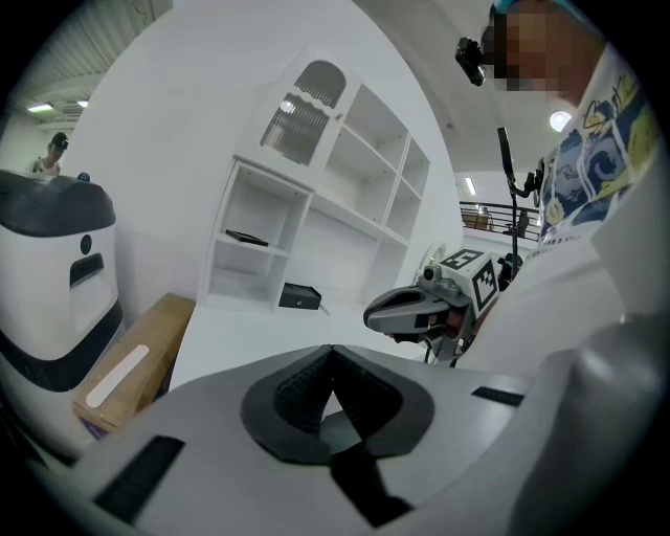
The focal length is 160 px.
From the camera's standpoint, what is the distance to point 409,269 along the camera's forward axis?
54.30 inches

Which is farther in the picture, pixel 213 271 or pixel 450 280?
pixel 213 271

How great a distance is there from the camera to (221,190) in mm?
388

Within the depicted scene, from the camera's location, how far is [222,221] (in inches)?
18.35

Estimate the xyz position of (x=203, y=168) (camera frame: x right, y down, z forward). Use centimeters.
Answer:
(-56.6, -42.9, 49.6)

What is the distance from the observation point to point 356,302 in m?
1.122

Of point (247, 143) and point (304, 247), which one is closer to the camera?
point (247, 143)

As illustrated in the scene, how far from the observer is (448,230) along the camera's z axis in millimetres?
1657

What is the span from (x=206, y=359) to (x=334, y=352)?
368 mm

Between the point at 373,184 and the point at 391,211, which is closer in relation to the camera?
the point at 373,184

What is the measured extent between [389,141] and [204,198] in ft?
3.434

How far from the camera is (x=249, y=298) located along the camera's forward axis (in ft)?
2.034

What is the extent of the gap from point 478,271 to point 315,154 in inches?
22.80

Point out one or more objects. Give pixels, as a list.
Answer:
- person (50, 154)

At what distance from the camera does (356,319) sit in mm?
806

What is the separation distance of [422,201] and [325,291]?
33.51 inches

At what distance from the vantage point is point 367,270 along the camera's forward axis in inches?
44.16

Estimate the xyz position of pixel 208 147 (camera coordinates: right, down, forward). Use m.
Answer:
(-0.547, -0.523, 0.475)
